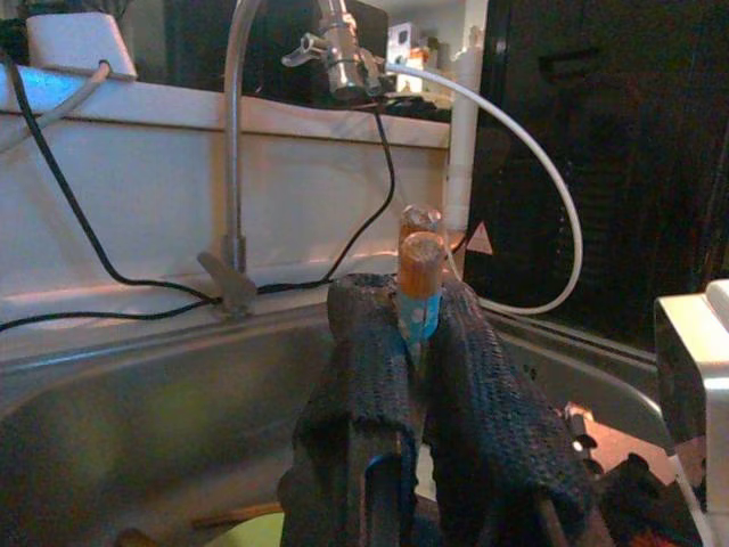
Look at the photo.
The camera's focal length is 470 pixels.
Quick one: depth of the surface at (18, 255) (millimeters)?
Estimated at 410 mm.

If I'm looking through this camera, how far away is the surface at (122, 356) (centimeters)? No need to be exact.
About 41 cm from the camera.

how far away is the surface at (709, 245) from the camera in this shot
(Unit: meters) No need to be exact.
About 0.42 m from the camera.

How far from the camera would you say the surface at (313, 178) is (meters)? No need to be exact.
About 0.60 m.

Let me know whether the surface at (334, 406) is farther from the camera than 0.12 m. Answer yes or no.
no

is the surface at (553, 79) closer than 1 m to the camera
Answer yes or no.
yes

